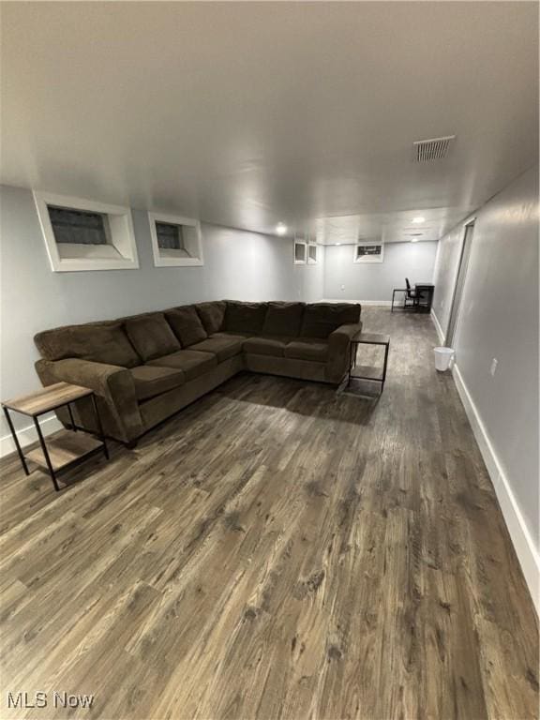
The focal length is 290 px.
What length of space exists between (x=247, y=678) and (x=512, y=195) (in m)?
3.50

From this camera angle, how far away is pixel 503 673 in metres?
1.06

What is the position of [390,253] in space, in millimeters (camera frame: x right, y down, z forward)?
(3741, -3304, 9031)

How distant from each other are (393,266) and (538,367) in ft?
27.7

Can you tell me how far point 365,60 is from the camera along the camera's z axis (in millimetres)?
1004

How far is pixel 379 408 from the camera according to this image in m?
3.03

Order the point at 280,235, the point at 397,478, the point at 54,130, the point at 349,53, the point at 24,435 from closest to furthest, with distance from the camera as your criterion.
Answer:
the point at 349,53 < the point at 54,130 < the point at 397,478 < the point at 24,435 < the point at 280,235

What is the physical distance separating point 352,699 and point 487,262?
3.38 meters

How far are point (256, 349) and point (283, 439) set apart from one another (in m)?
1.56

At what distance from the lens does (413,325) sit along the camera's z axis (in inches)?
268

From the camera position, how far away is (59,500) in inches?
76.2

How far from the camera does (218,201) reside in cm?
307

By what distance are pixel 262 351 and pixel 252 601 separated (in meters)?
2.76

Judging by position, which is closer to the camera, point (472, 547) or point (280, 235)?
point (472, 547)

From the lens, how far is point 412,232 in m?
6.38

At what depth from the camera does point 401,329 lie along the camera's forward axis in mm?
6484

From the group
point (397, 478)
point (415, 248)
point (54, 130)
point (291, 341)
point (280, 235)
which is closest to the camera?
point (54, 130)

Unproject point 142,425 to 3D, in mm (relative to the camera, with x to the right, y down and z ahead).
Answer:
(-1092, 556, 2482)

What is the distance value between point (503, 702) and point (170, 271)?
4301 millimetres

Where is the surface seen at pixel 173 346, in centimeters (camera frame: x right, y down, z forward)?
(-115, -16, 349)

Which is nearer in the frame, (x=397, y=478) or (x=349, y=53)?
(x=349, y=53)

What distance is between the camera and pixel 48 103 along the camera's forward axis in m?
1.21

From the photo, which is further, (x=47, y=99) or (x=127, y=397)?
(x=127, y=397)
